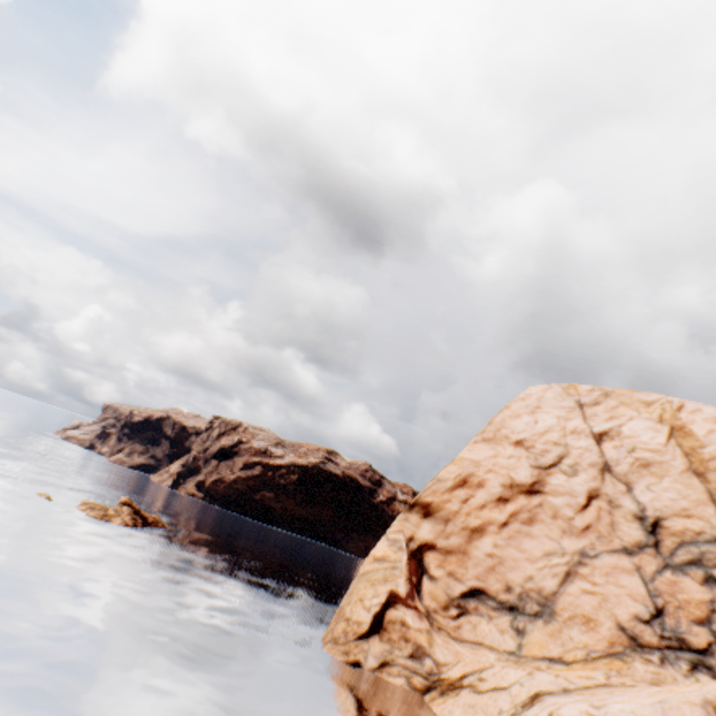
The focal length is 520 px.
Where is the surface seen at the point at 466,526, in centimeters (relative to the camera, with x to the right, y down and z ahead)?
(963, 1453, 4742)

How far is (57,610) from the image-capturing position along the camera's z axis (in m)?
28.1

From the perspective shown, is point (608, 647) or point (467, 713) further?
point (608, 647)

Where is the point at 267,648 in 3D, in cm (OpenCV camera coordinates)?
(-527, 1694, 3296)

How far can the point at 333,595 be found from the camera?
54758 millimetres

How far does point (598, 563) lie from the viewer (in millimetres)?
41881

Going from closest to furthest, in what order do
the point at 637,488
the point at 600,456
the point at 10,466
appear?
the point at 637,488 < the point at 600,456 < the point at 10,466

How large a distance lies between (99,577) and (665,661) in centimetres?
3679

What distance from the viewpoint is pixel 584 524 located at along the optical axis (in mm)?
44782

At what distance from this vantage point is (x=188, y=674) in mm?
25903

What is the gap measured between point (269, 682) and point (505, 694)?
13.2m

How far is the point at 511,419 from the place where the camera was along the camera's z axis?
179 ft

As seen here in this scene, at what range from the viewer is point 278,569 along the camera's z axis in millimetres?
58442

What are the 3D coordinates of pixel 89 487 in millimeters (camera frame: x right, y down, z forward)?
(-34615, 16324, 70243)

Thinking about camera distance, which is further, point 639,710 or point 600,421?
point 600,421

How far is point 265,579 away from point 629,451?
1396 inches

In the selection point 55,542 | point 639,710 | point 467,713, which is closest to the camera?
point 639,710

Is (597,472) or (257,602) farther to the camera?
(597,472)

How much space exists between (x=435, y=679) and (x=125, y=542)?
28120 mm

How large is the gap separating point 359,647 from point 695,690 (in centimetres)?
1950

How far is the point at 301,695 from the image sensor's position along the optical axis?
91.7 ft

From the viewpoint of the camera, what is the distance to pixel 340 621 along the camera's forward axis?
3855 cm

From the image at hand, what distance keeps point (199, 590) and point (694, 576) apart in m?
35.7
